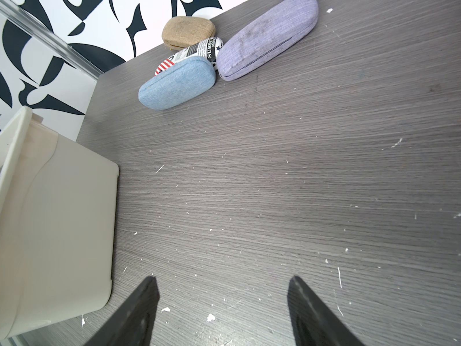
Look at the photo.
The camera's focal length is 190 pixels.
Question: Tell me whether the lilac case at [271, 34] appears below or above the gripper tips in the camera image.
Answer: above

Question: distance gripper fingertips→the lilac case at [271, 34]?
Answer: 30.6 cm

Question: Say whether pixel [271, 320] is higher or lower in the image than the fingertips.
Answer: lower

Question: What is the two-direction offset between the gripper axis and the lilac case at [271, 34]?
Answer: right: 6.3 cm, then up: 13.2 cm

